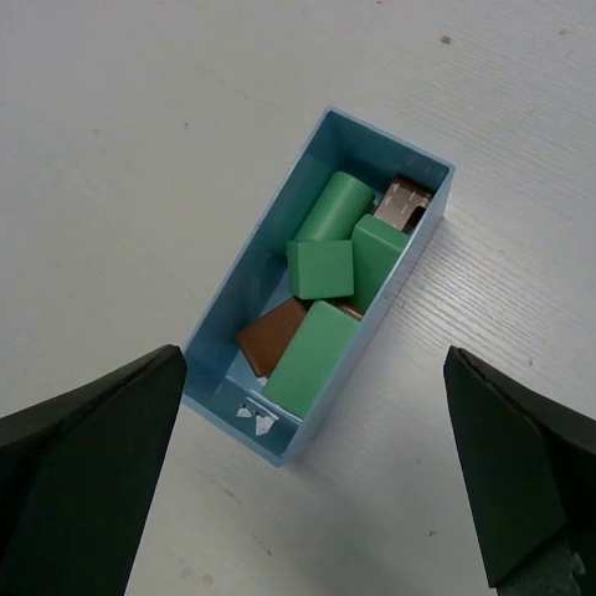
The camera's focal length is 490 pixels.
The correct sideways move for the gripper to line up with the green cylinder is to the right.
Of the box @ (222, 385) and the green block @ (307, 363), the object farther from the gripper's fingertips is the box.
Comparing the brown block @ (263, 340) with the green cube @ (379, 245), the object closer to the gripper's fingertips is the green cube.
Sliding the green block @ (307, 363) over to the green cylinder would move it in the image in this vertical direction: up.
